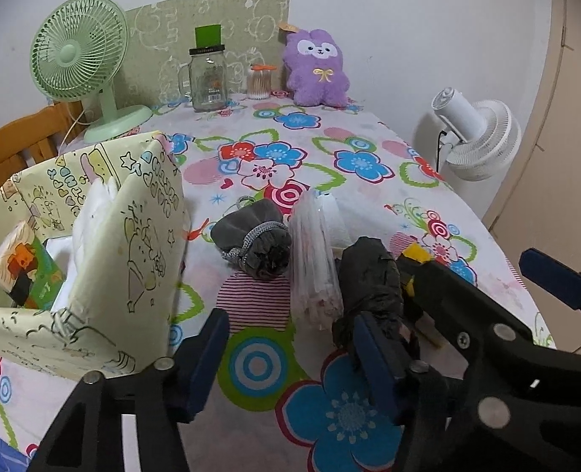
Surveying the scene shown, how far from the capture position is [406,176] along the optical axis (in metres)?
0.32

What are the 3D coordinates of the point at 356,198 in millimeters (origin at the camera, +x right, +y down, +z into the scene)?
(71, -41, 272)

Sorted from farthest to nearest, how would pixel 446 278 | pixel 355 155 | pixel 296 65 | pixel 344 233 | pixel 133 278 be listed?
pixel 296 65
pixel 355 155
pixel 344 233
pixel 133 278
pixel 446 278

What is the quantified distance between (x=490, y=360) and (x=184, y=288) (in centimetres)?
19.2

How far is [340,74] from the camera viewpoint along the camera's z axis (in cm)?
48.2

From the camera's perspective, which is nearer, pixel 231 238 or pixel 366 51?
pixel 231 238

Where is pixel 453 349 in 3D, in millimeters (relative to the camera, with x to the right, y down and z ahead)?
(122, 84, 152)

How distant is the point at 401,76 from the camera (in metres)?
0.61

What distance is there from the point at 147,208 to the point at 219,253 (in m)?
0.09

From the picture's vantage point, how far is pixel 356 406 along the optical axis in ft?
0.42

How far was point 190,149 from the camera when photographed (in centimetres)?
34.5

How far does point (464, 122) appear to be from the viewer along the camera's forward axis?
0.54 meters

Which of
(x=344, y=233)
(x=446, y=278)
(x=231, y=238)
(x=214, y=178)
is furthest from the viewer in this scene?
(x=214, y=178)

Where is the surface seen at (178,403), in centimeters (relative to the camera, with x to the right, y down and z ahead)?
(-3.3, 4.8, 5.9)

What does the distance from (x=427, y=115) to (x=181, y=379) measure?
3.023ft

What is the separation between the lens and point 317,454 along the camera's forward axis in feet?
0.35

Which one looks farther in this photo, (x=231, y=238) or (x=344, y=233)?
(x=344, y=233)

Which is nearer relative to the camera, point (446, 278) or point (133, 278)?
point (446, 278)

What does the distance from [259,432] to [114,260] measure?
120 millimetres

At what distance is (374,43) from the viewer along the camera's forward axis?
1.739 feet

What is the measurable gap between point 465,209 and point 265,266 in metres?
0.27

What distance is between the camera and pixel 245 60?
52.6 centimetres

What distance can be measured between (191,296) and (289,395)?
0.10 meters
